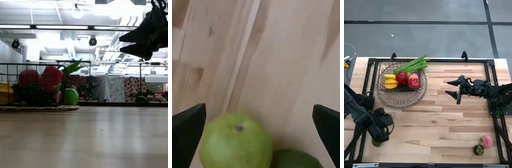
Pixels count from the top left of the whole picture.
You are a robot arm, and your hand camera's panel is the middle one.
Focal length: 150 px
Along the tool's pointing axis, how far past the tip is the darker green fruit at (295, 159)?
The darker green fruit at (295, 159) is 4.0 cm ahead.
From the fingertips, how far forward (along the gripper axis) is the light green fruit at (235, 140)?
Still 3.1 cm.
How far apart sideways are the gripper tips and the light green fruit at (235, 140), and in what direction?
I'd say 2.4 cm to the left.
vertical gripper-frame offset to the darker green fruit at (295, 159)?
Around 8.8 cm down, I think.
